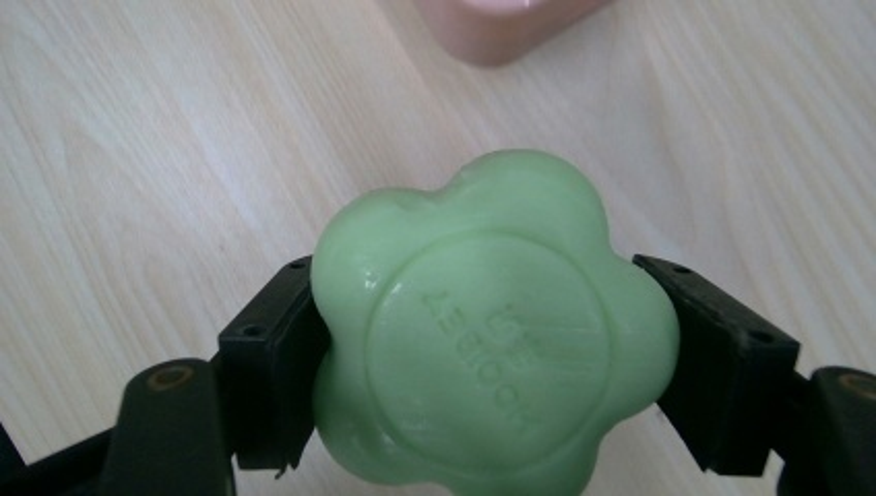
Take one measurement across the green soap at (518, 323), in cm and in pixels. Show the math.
Real size ≈ 5.7 cm
Endpoints: (327, 323), (676, 323)
Apparent size = 676 − 327 = 349 px
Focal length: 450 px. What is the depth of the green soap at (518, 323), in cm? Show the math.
Depth = focal length × real size ÷ apparent size = 450 × 5.7 ÷ 349 = 7.3 cm
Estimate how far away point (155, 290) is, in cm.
15.7
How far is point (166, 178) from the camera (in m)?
0.157
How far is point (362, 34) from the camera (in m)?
0.158
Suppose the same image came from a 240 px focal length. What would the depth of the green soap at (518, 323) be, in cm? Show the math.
Depth = focal length × real size ÷ apparent size = 240 × 5.7 ÷ 349 = 3.9 cm
